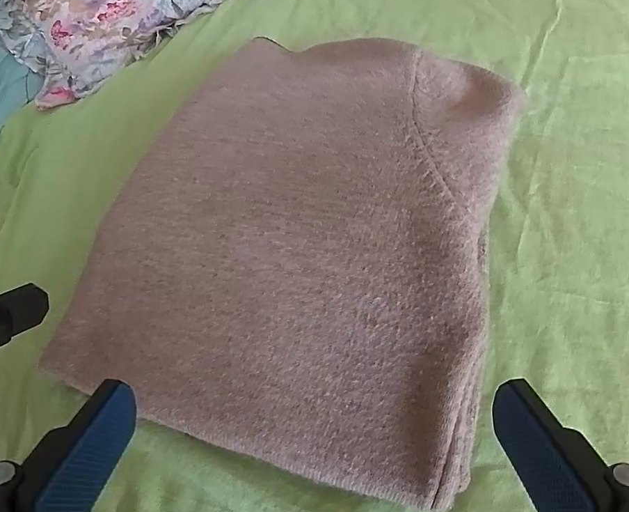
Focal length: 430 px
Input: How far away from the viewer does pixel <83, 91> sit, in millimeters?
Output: About 490 mm.
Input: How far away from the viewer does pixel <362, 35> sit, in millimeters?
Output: About 383 mm.
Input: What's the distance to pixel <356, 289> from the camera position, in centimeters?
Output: About 18 cm.
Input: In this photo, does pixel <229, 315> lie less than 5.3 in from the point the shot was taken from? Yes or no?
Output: No.
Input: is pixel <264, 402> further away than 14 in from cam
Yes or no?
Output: No.
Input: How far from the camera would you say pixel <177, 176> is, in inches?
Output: About 9 in.
